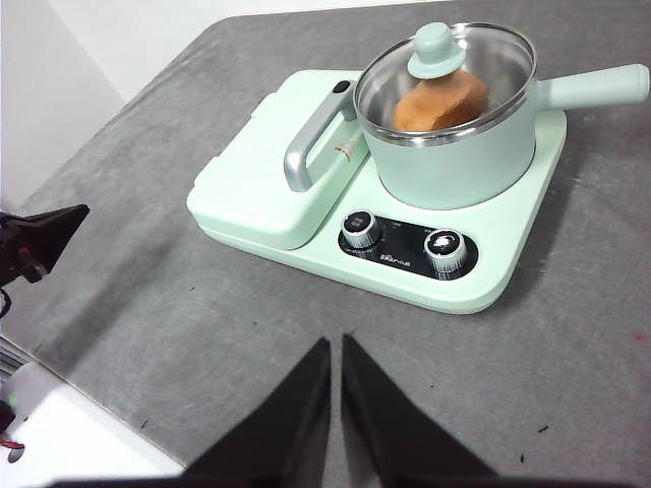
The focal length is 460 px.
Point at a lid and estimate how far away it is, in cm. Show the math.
Position in the image: (437, 61)
Edge pixels: (445, 27), (445, 143)
Apparent span = 143 - 27 = 116 px
Physical span ≈ 9.5 cm
Distance = focal length × physical span / apparent span = 460 × 9.5 / 116 = 37.7 cm
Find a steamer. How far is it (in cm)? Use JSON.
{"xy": [453, 153], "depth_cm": 37.1}
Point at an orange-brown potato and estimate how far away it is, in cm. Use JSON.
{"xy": [439, 102], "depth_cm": 40.0}
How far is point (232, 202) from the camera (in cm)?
48.2
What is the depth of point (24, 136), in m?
1.39
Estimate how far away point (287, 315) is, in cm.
48.0
